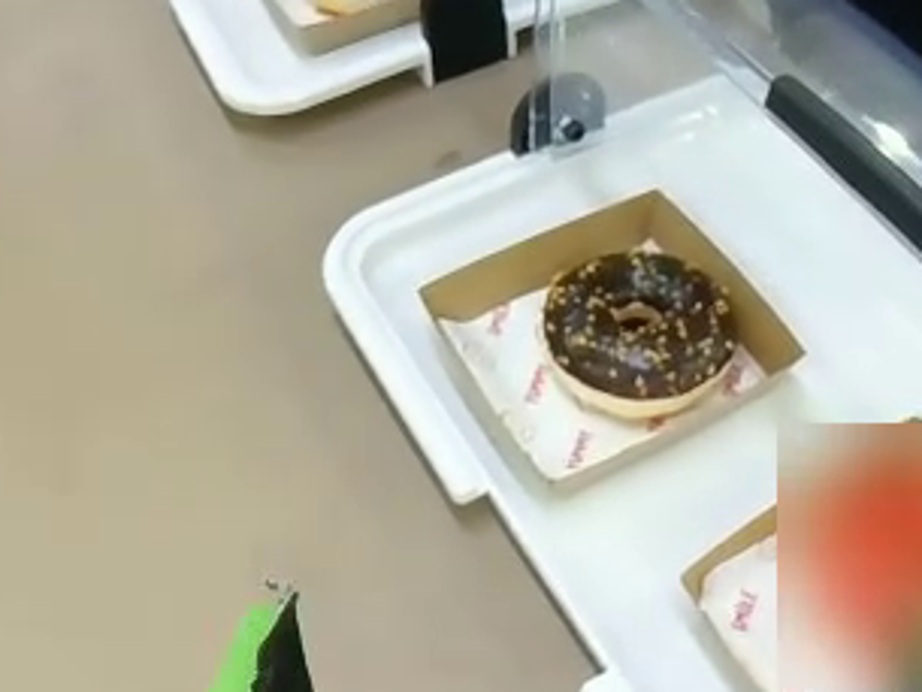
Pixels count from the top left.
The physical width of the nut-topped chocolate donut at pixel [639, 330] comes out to 90 mm.
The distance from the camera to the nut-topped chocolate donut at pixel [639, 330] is 512 mm.
